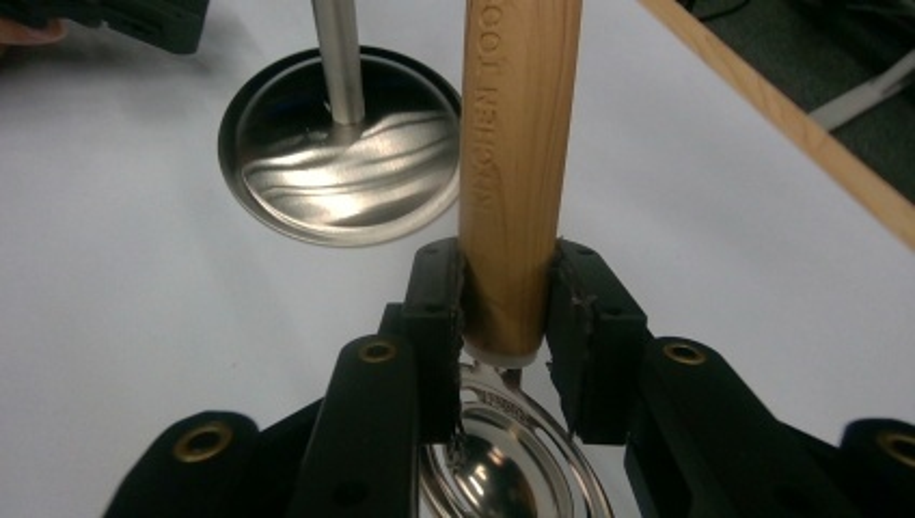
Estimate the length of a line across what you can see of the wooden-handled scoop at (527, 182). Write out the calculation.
Real size ≈ 2.0 cm
Edges: (461, 177), (563, 185)
Apparent size = √((563 − 461)² + (185 − 177)²) = 102 px
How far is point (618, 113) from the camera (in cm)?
31.2
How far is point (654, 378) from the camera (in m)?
0.067
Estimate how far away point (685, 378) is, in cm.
6.5
